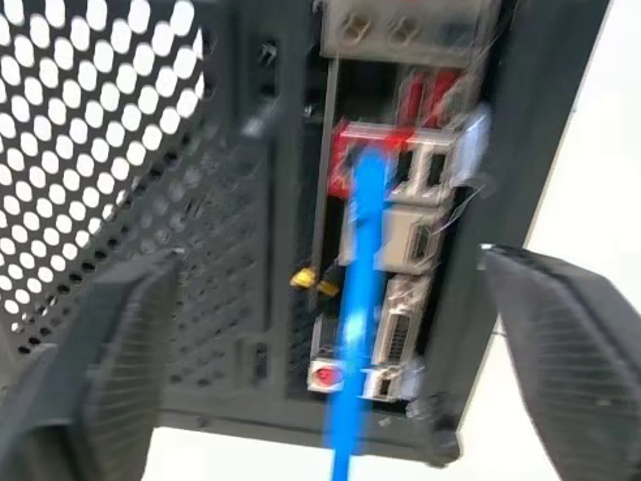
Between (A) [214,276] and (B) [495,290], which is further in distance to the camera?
(A) [214,276]

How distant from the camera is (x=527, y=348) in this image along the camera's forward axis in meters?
0.090

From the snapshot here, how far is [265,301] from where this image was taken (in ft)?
0.543

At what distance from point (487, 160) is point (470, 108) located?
0.050 feet

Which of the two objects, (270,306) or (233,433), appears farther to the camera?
(233,433)

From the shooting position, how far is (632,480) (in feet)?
0.217

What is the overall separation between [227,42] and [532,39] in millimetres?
70

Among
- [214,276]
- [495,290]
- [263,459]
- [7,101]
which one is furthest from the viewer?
[263,459]

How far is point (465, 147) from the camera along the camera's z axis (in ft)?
0.441

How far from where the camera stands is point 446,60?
12.2 cm

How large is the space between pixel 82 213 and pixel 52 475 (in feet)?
0.345

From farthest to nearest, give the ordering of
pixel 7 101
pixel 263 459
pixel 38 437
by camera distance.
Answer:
1. pixel 263 459
2. pixel 7 101
3. pixel 38 437

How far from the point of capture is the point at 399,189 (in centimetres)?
14.3

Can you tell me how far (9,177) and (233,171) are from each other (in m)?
0.067

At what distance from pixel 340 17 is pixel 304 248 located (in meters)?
0.065

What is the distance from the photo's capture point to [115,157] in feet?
0.452

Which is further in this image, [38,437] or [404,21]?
[404,21]

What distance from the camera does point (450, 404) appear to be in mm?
188

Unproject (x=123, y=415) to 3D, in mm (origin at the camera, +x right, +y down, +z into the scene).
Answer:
(-26, 23, 67)

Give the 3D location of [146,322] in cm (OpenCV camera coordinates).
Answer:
(-2.6, 1.2, 7.6)

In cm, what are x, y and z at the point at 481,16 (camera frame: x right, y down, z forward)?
(3.6, -5.1, 11.6)

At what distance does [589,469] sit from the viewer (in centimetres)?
7.3

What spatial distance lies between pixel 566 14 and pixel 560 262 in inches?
2.37
